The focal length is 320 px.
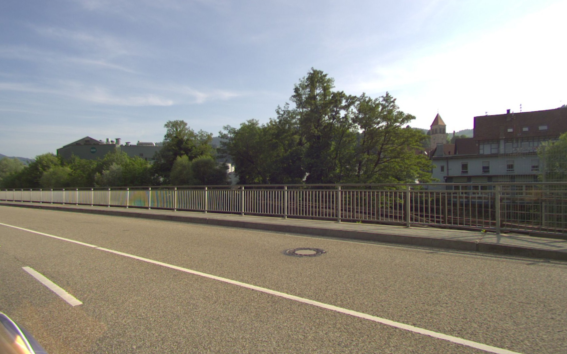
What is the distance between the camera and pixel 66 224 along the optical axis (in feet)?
41.6

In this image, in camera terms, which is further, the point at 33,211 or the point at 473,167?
the point at 473,167

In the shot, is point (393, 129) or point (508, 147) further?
point (508, 147)

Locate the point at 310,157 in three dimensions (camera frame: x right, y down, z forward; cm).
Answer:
(399, -286, 4699)

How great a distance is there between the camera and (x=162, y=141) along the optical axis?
60238mm

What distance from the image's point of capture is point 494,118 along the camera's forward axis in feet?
201

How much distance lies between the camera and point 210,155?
61824 mm

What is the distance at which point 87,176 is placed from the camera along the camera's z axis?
6706 centimetres

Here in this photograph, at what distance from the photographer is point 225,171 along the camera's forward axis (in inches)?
1973

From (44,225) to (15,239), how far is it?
3755 mm

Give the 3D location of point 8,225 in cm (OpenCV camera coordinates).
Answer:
(-1103, 190, 1250)

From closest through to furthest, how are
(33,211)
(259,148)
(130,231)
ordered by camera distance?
(130,231), (33,211), (259,148)

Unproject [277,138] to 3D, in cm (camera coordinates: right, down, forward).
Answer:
(-86, -524, 4498)

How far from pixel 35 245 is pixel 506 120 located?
70.6 metres

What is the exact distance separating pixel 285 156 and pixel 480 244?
132ft

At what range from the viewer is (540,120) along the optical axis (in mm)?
56530

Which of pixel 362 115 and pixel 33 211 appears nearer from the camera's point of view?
pixel 33 211

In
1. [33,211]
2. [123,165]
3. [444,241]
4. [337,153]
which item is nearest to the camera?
[444,241]

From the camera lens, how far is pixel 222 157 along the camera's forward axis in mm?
47007

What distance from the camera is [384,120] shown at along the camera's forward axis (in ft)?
128

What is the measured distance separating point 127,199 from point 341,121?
107 ft

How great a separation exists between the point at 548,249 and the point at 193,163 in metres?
46.9

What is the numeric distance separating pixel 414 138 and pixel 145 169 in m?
47.5
